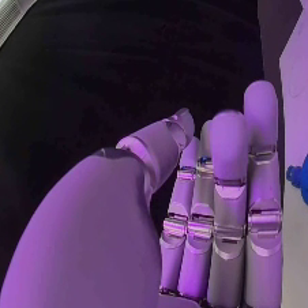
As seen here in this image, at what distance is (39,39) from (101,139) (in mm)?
806

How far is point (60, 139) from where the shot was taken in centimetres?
71.1

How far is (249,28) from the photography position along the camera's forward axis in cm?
92.8

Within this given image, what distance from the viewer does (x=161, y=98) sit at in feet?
2.514

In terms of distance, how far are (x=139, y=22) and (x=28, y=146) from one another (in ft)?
2.500

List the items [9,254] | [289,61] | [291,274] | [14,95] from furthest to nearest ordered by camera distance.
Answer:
[14,95]
[9,254]
[289,61]
[291,274]

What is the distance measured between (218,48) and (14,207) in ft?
3.626

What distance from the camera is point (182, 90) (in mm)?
780

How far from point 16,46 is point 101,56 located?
687 millimetres

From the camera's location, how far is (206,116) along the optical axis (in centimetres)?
73.2

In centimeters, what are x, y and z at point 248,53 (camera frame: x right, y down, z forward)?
(48.7, -42.5, 85.8)

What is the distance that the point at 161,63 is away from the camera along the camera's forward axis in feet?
2.737

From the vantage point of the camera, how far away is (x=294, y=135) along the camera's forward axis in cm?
23.2

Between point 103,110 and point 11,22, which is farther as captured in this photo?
point 11,22

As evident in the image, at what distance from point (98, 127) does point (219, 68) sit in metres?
0.586

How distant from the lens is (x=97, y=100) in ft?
2.536

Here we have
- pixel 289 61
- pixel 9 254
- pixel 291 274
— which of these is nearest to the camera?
pixel 291 274

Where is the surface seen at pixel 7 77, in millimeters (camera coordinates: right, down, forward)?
(-863, -404, 880)

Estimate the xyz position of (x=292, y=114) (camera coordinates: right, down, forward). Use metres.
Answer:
(0.218, -0.056, 0.249)

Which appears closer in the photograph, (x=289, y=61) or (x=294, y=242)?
(x=294, y=242)

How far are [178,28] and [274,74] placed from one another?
0.711 meters

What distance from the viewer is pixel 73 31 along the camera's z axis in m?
0.957

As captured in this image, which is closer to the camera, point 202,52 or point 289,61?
point 289,61
